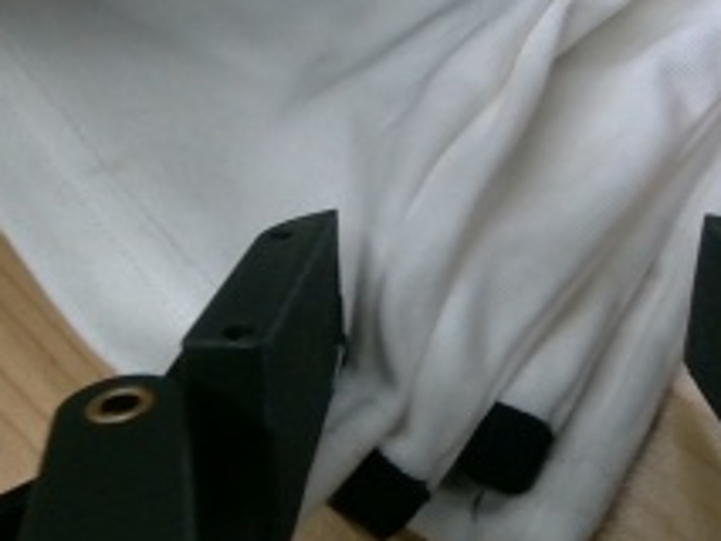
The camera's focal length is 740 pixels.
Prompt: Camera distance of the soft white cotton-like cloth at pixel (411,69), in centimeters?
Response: 14.1 cm from the camera.

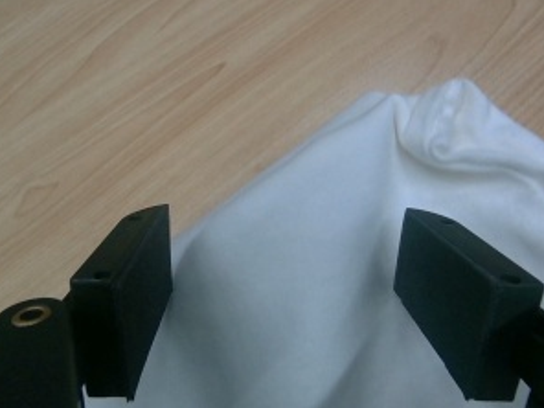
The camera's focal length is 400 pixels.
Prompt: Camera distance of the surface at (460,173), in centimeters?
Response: 13.2 cm from the camera.

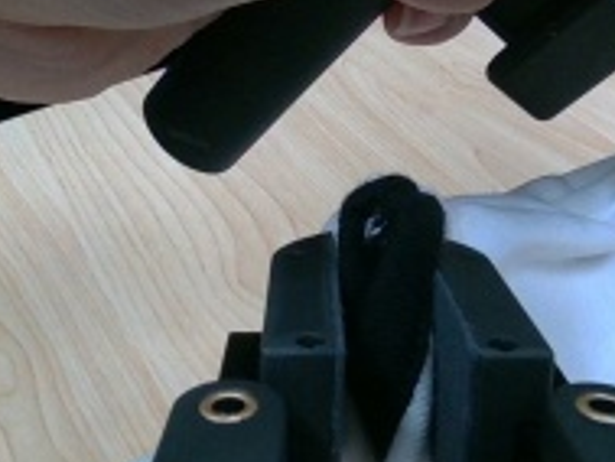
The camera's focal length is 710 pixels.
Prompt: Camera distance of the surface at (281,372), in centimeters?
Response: 7.3 cm from the camera.

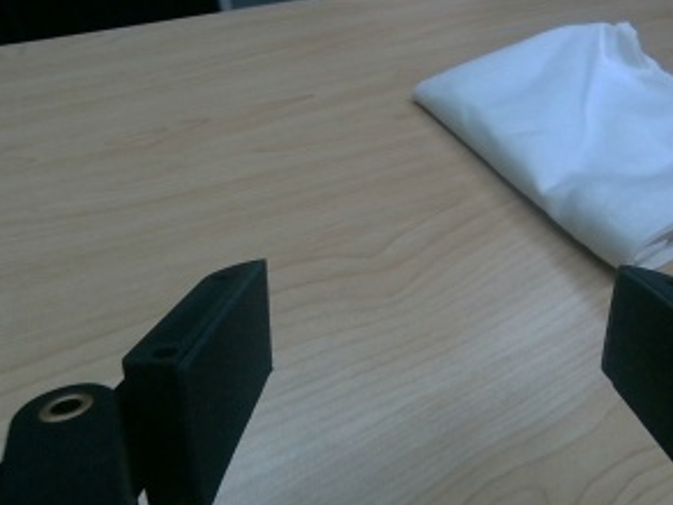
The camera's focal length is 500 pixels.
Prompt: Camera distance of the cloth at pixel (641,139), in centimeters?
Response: 25.5 cm from the camera.

